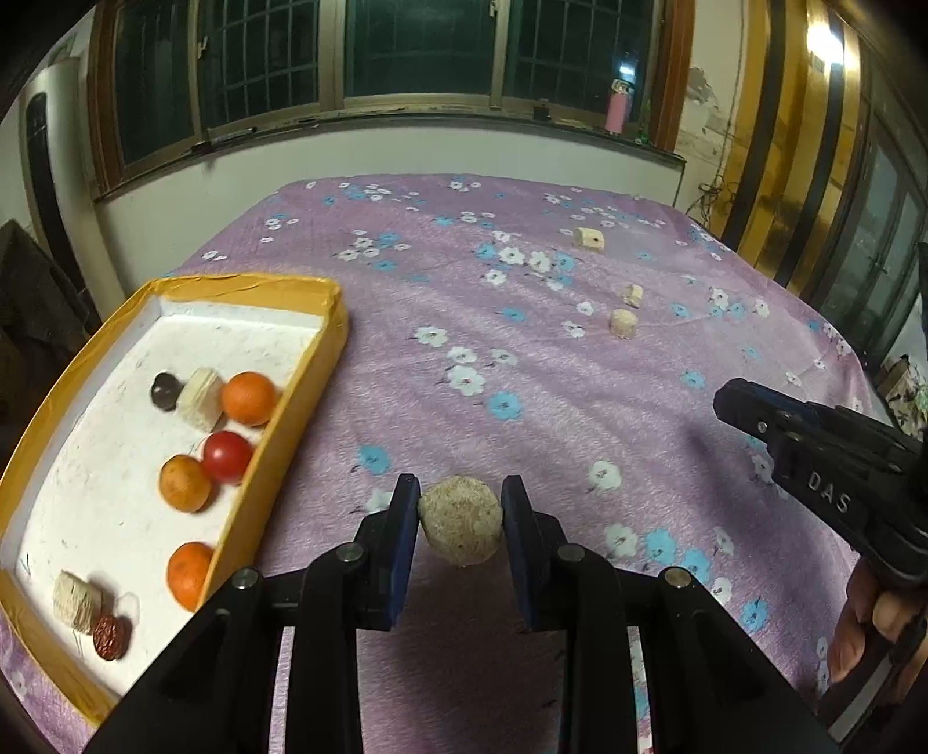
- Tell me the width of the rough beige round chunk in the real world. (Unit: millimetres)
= 25
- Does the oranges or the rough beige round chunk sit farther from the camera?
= oranges
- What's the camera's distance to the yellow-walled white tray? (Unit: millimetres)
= 145
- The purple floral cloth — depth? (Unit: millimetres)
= 210
